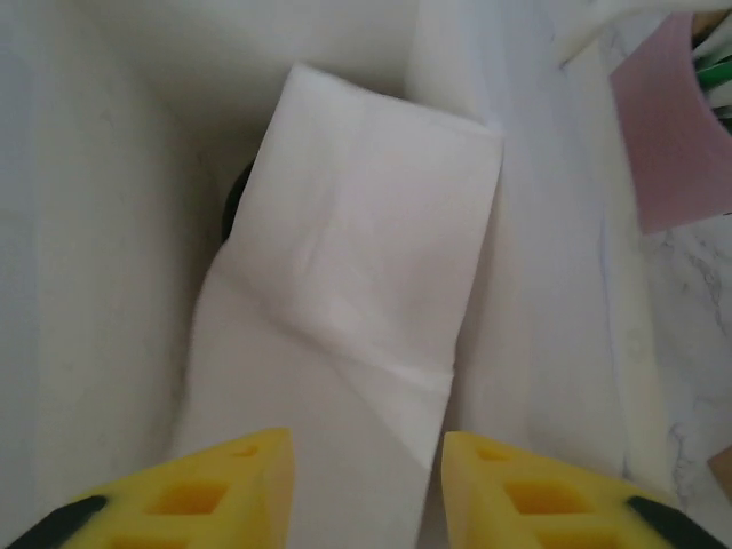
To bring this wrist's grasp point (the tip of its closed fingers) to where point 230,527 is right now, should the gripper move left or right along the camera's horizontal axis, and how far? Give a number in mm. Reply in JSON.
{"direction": "left", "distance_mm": 18}

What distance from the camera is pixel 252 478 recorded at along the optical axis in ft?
0.226

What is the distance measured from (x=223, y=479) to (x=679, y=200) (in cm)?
26.0

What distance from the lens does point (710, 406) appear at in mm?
330

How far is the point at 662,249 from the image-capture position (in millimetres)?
339

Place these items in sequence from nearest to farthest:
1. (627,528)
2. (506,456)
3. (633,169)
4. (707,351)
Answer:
(627,528)
(506,456)
(633,169)
(707,351)

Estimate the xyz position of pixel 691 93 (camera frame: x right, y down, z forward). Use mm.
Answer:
(138, -78, 189)

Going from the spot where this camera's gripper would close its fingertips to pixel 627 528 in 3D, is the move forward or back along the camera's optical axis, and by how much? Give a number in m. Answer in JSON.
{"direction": "back", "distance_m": 0.036}

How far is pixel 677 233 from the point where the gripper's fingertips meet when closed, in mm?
349

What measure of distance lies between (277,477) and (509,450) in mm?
42

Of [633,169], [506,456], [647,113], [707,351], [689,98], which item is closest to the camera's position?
[506,456]

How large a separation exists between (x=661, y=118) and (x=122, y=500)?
0.248 m

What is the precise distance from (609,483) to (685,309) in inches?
13.24

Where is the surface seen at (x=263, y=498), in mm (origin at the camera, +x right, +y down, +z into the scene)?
(-16, 35, 71)

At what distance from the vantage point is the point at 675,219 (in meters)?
0.261

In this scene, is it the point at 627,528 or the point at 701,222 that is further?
the point at 701,222

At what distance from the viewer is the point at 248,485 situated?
6.7 centimetres

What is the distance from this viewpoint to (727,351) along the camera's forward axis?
13.12 inches

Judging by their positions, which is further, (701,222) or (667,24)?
(701,222)

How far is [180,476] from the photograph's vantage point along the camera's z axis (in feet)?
0.233

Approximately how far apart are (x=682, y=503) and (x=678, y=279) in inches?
6.42

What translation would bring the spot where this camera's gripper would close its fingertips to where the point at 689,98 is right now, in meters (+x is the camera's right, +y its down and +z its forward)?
(0.137, -0.112, 0.097)

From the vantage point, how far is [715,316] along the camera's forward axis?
0.335 metres

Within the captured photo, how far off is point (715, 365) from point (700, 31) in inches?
10.05

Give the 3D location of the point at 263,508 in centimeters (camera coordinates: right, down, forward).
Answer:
(-1.6, 3.6, 7.1)

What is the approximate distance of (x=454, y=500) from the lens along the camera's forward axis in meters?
0.083

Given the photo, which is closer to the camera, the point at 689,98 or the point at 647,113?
the point at 689,98
